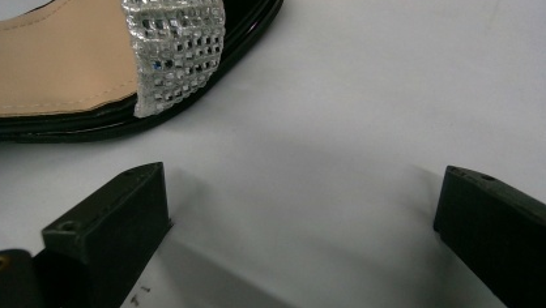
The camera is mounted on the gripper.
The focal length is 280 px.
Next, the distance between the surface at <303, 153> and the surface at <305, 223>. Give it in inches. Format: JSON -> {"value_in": 1.1}
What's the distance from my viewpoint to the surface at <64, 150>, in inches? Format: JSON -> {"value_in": 4.5}
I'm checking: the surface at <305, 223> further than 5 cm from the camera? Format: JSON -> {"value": true}
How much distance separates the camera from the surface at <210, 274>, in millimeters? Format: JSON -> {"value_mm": 96}
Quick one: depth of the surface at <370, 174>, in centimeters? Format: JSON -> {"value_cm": 11.1}
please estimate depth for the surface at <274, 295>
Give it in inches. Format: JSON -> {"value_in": 3.7}
